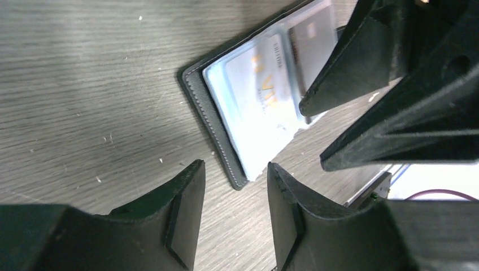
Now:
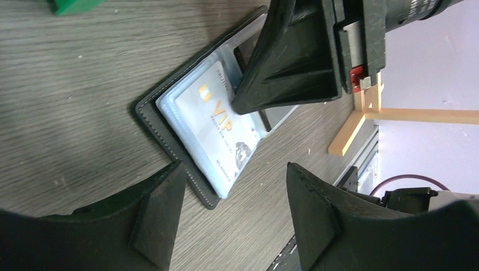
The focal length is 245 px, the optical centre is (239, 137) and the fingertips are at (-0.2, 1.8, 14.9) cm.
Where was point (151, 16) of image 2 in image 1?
out of view
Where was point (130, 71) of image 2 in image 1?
[184, 39]
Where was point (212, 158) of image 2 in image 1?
[248, 136]
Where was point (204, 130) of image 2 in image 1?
[247, 103]
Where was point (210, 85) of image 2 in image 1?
[264, 57]
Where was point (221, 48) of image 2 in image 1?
[276, 25]
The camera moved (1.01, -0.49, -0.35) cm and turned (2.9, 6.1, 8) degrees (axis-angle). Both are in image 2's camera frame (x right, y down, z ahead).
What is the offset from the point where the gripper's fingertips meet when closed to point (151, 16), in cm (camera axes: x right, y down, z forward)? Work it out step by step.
Match in image 1: out of view, so can't triangulate
Depth by eye ≈ 14.6 cm
Right of the camera = (x - centre x) × depth / focal length = (151 - 239) × 14.6 / 245 = -5.2 cm
Down from the camera = (y - centre y) × depth / focal length = (16 - 137) × 14.6 / 245 = -7.2 cm
Offset = (right, down, depth) - fingertips = (-5.2, -7.2, 14.6) - (-0.2, 1.8, 14.9) = (-5.0, -9.0, -0.3) cm
Between the fingers? no
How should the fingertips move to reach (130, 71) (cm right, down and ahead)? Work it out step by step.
Match in image 1: (184, 39)
Lens distortion: small
Without the rotation = (184, 39) rotated by (-2.9, -6.1, -8) degrees = (145, 61)
Shift in x = 145 - 130 = 15 px
Pixels from centre = 145 - 239 = -94 px
Depth = (focal length × move right - pixels from centre × move ahead) / shift = (245 × 1.01 - (-94) × (-0.35)) / 15 = (247.45 - 32.9) / 15 = 214.55 / 15 = 14.3 cm
Right of the camera = (x - centre x) × depth / focal length = (130 - 239) × 14.3 / 245 = -6.4 cm
Down from the camera = (y - centre y) × depth / focal length = (71 - 137) × 14.3 / 245 = -3.9 cm
Offset = (right, down, depth) - fingertips = (-6.4, -3.9, 14.3) - (-0.2, 1.8, 14.9) = (-6.2, -5.7, -0.6) cm
Between the fingers? no
